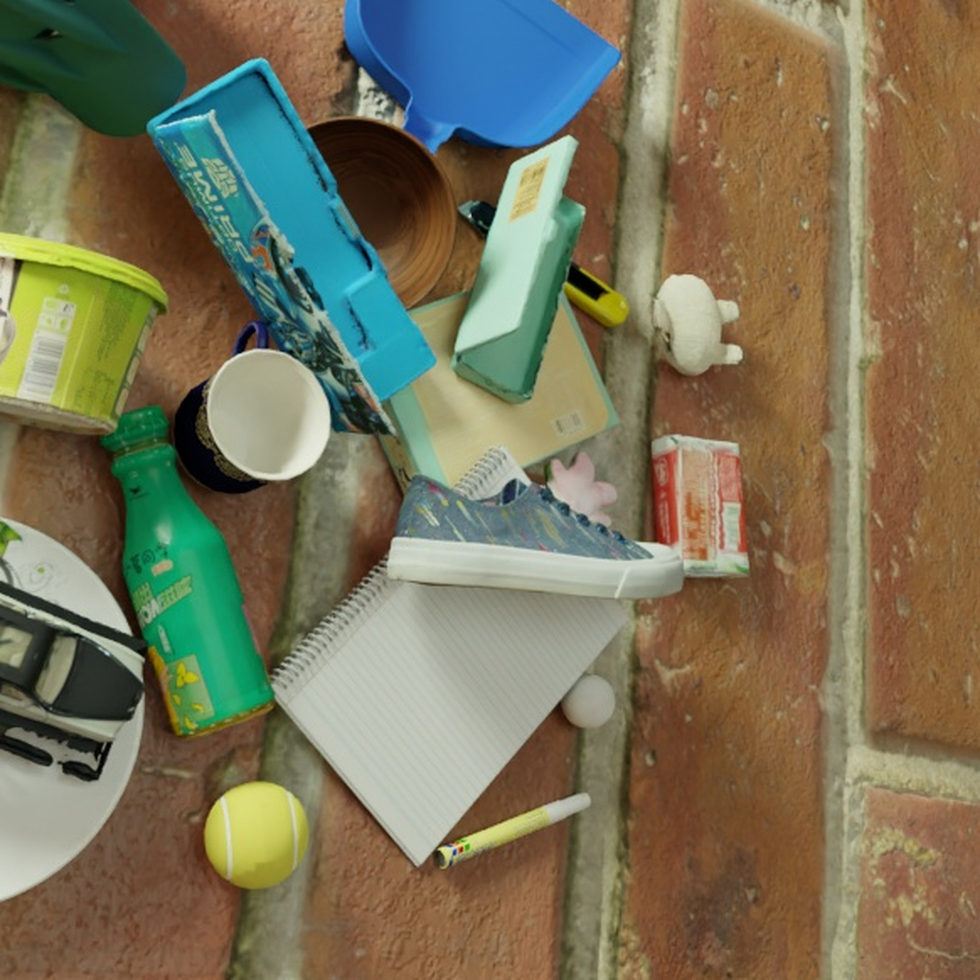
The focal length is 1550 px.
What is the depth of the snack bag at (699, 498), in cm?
126.4
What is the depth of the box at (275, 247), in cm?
100.9
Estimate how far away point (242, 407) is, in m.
0.988
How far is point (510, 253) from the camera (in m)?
1.107
